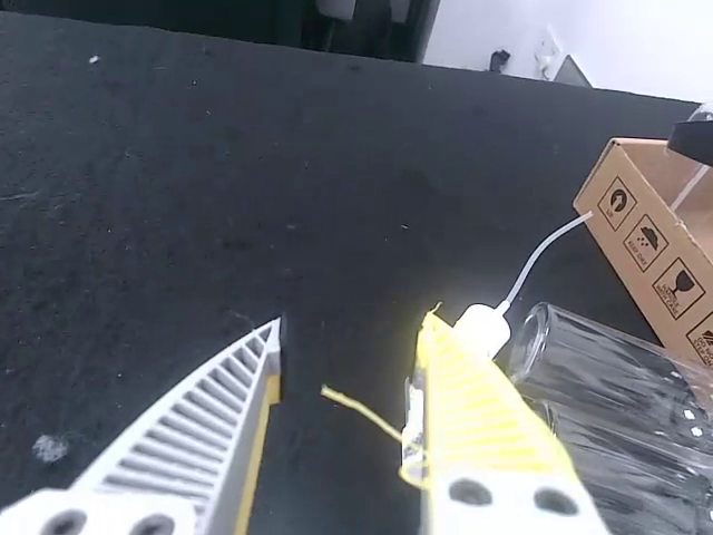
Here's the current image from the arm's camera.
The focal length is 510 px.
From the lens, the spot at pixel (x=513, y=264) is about 0.285 m away.
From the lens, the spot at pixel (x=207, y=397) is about 0.099 m away.
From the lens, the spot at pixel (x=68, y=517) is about 0.068 m away.
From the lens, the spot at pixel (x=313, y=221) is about 0.279 m away.
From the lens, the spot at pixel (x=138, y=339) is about 0.214 m away.
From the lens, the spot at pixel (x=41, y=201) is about 0.255 m away.
